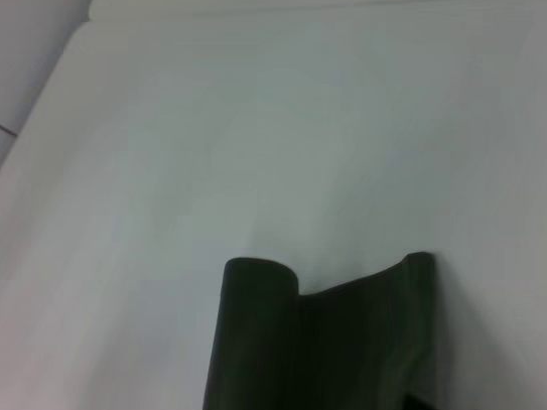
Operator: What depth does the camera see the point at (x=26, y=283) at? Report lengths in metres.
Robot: 0.571 m.
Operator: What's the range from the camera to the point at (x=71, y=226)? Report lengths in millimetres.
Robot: 566 mm.
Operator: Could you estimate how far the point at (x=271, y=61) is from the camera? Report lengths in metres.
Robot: 0.485 m.
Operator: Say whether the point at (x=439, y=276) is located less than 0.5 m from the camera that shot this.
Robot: Yes.
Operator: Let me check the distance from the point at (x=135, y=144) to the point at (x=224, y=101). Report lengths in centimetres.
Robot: 10.5 cm.
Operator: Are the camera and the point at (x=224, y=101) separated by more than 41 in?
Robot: No.
